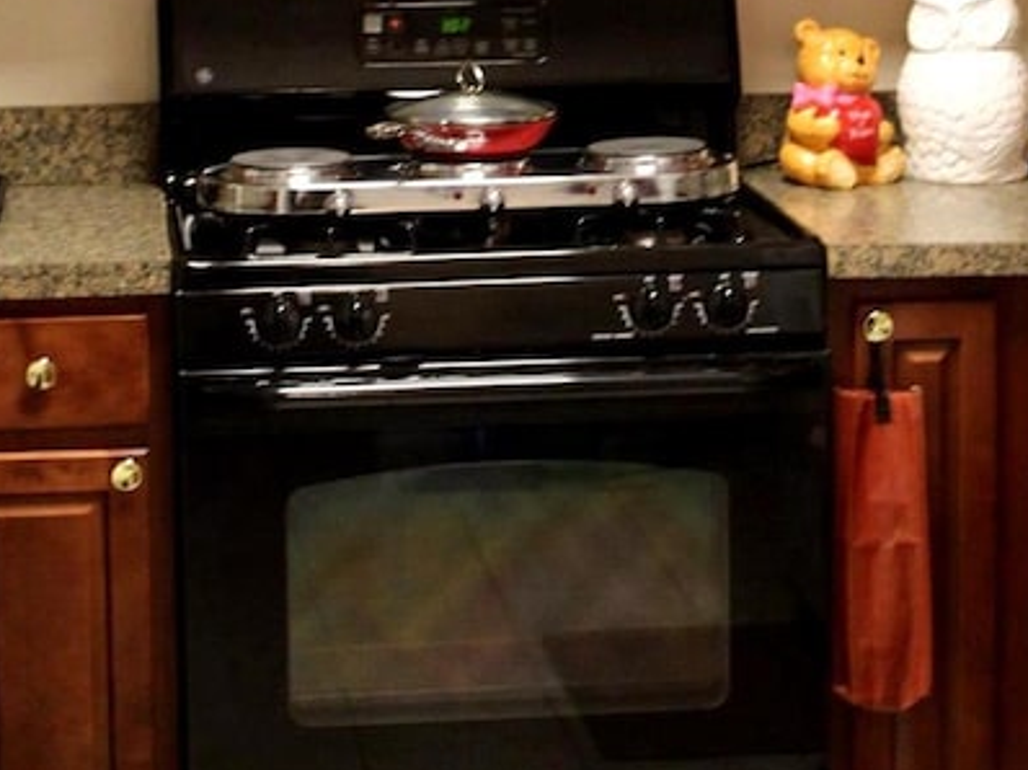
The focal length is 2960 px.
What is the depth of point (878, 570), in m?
3.359
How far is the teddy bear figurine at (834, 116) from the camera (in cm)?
372.3
